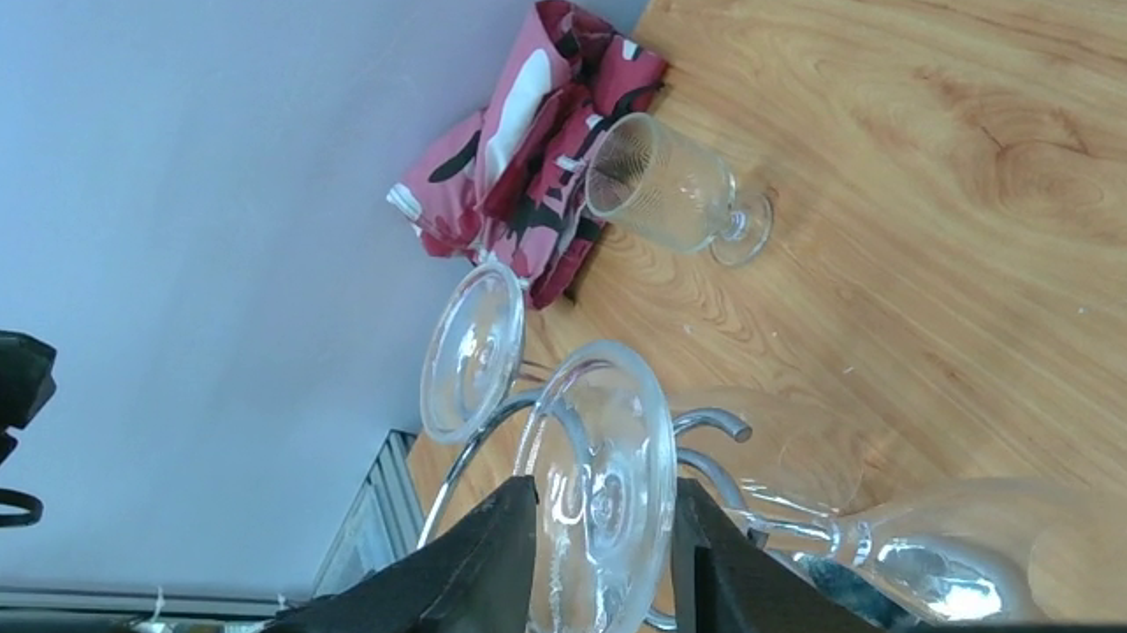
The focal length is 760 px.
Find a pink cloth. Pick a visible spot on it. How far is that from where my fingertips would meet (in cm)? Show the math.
Where the fingertips would meet: pixel (602, 490), depth ≈ 14.9 cm
Pink cloth: pixel (487, 194), depth ≈ 68.8 cm
Ahead = object depth - fingertip depth = 68.8 - 14.9 = 53.9 cm
Right of the fingertips ≈ -12.6 cm
Down from the fingertips ≈ -19.8 cm
Total distance = sqrt(ahead^2 + right^2 + down^2) = sqrt(53.9^2 + (-12.6)^2 + (-19.8)^2) = 58.8 cm
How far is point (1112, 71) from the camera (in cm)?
36.0
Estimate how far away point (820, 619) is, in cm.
7.8
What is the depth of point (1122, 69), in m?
0.356
